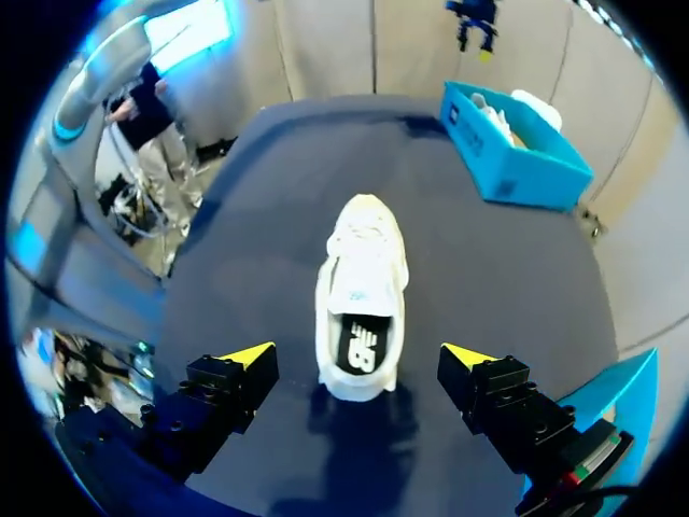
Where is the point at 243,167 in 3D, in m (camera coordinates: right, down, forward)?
(-0.294, -0.250, 0.488)

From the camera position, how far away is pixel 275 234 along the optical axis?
14.93 inches

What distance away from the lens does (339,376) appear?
0.204 m

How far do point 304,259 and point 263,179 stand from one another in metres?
0.248

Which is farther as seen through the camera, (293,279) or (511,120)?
(511,120)

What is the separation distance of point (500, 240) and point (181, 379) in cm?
61.1

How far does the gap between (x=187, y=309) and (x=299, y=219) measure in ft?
0.878

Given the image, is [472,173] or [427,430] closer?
[427,430]

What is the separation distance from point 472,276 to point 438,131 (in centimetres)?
44.3

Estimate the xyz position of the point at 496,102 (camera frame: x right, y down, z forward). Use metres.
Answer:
(0.433, -0.510, 0.475)

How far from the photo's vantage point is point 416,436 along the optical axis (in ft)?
0.739

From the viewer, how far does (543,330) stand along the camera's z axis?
276 mm

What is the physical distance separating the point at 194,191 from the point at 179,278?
4.780 ft

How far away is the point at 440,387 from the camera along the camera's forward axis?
256mm

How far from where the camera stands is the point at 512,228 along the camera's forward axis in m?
0.370

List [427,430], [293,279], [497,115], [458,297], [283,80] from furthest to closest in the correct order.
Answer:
[283,80] > [497,115] > [293,279] > [458,297] > [427,430]

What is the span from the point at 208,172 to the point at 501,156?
2.370 meters

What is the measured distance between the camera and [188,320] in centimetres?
30.5

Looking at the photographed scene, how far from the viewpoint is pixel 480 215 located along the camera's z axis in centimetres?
38.4

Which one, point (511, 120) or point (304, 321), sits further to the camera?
point (511, 120)

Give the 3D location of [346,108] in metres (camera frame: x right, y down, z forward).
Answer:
(-0.042, -0.517, 0.618)

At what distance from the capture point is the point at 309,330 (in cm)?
30.0

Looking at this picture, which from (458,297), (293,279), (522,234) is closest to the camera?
(458,297)
